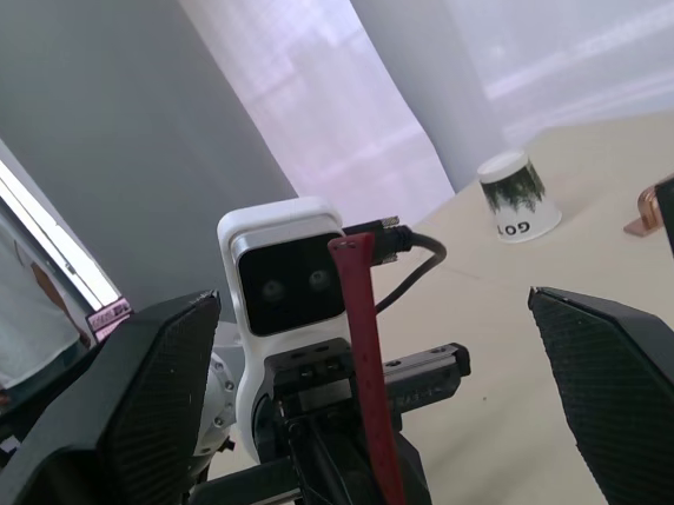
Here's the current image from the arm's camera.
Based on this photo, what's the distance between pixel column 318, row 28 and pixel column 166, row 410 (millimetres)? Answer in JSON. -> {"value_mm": 1205}
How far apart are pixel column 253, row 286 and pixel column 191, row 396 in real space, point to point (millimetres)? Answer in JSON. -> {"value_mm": 83}
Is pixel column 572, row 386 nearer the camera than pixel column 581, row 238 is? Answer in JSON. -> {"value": true}
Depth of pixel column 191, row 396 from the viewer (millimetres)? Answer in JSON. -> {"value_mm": 83}
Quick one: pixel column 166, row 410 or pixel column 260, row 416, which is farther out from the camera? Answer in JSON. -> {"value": "pixel column 260, row 416"}
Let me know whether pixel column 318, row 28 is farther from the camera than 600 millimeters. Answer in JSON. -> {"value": true}
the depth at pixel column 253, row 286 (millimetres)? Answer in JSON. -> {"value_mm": 165}
